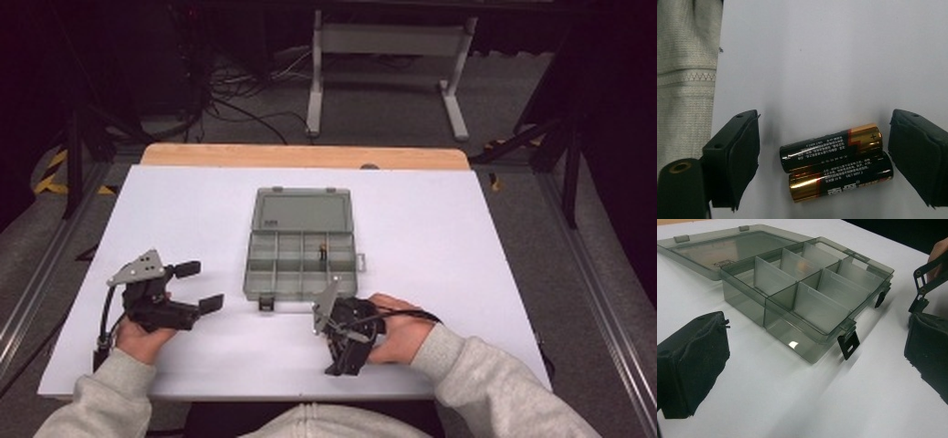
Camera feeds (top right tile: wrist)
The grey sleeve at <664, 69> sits 0.14 m from the camera.
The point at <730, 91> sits 0.11 m from the camera.
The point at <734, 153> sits 0.06 m from the camera.
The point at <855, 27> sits 0.11 m from the camera.
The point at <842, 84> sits 0.11 m from the camera.
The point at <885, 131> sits 0.10 m from the camera.
